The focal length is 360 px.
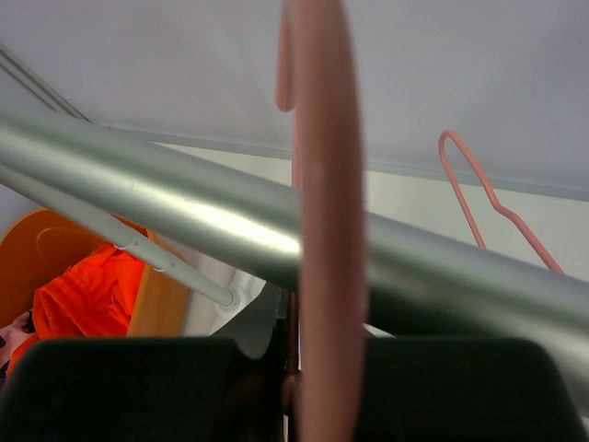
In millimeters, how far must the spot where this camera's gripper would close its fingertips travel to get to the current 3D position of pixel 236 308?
462

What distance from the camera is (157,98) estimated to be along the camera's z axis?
26.59 inches

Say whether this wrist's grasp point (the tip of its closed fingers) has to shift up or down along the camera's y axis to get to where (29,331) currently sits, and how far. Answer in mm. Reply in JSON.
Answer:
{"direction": "down", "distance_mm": 140}

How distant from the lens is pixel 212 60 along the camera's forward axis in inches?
21.26

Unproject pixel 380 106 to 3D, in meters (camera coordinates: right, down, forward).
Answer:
(0.122, -0.176, 0.533)

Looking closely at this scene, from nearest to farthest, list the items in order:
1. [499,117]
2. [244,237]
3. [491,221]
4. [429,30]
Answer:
[244,237] → [429,30] → [499,117] → [491,221]

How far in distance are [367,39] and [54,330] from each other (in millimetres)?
566

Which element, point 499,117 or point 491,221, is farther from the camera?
point 491,221

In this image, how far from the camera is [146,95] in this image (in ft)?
2.216

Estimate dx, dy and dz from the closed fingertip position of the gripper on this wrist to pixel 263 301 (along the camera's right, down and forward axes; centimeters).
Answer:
(-0.8, 0.2, -4.9)

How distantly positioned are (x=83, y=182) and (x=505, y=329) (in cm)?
10.3

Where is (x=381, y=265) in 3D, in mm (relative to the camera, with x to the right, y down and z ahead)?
(16, 8, 71)

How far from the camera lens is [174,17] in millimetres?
480

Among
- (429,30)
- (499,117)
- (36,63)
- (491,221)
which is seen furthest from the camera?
(36,63)

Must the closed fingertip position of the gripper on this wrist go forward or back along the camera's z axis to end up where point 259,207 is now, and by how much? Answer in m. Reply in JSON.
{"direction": "back", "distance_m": 0.069}

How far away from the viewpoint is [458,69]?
43.6 cm

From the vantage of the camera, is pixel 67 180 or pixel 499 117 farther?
pixel 499 117

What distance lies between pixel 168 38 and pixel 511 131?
0.510 m

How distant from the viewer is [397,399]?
0.030 m

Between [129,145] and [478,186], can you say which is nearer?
[129,145]

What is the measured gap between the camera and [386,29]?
0.412 meters

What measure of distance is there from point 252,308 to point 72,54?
28.38 inches

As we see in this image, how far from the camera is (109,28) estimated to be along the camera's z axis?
0.533m

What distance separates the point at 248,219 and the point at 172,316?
539mm

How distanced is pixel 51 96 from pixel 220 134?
1.263 ft

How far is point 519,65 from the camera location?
0.408 m

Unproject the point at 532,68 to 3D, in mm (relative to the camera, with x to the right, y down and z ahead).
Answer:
(267, -178, 406)
